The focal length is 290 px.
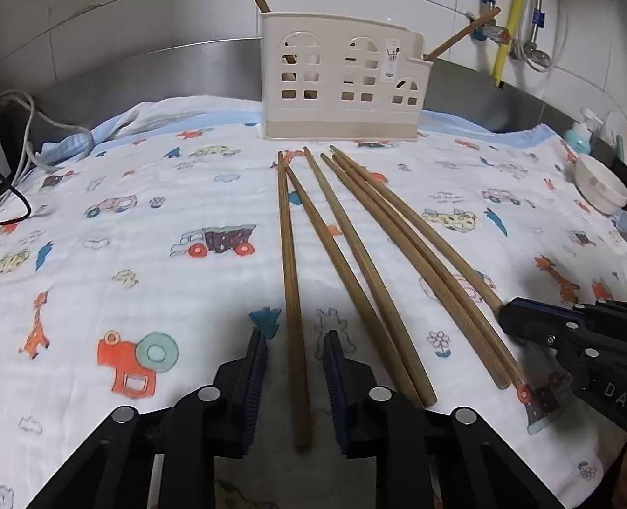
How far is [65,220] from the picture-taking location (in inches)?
7.02

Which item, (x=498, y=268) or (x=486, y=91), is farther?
(x=486, y=91)

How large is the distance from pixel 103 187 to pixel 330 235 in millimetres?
218

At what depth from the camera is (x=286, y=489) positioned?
7.9 centimetres

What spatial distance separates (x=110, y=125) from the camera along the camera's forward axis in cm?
29.6

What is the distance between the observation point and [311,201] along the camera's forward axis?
204mm

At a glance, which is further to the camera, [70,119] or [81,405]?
[70,119]

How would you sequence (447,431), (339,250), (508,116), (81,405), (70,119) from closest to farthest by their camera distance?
(447,431)
(81,405)
(339,250)
(70,119)
(508,116)

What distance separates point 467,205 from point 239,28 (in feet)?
1.216

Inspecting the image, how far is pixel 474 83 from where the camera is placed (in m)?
0.402

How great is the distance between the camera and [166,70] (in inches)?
11.61

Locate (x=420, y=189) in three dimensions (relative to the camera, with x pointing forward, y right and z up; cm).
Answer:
(23.6, 9.4, 5.8)

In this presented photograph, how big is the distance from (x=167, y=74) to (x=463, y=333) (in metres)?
0.433

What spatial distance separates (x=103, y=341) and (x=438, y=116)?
0.531 metres

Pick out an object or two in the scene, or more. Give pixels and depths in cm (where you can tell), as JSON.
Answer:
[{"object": "cream holder", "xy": [341, 77], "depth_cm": 25.3}, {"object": "white bowl", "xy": [600, 184]}, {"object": "printed cloth", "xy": [143, 264], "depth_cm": 15.2}]

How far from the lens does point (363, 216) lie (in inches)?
7.85

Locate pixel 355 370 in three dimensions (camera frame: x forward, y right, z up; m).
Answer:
(0.090, 0.015, -0.039)

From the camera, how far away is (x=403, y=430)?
0.061 m
